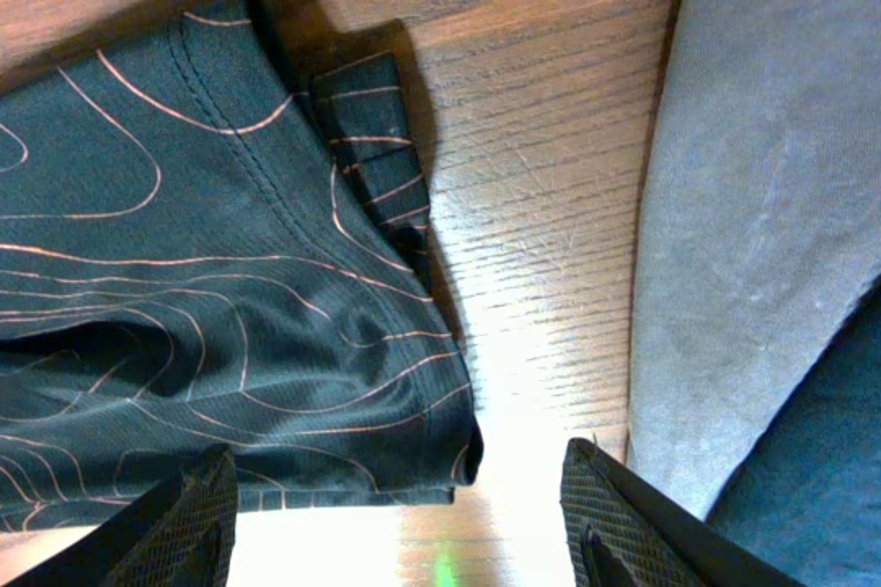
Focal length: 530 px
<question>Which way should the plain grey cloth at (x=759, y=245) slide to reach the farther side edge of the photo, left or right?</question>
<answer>Left.</answer>
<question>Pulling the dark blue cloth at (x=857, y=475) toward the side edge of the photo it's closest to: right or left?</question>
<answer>Right.</answer>
